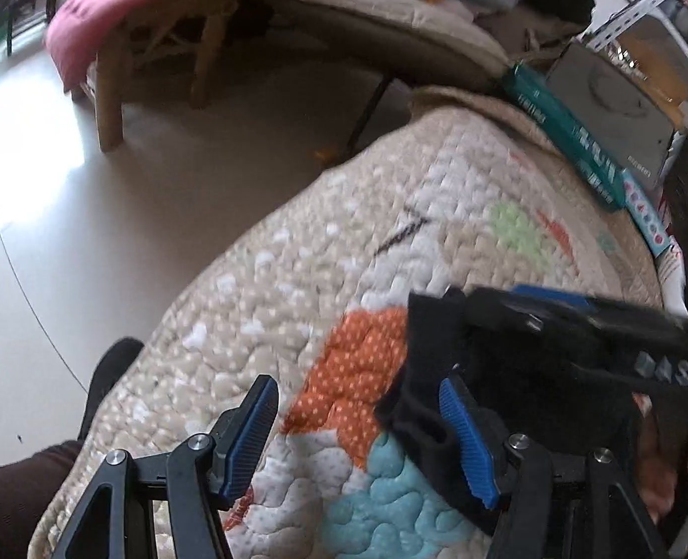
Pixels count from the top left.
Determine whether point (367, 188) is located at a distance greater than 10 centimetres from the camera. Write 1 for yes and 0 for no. 1
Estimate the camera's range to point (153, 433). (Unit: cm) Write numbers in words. eleven centimetres
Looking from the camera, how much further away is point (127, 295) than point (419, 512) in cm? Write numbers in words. twenty-eight centimetres
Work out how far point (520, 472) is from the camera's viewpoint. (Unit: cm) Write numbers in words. six centimetres
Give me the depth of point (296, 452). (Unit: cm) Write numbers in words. twelve centimetres
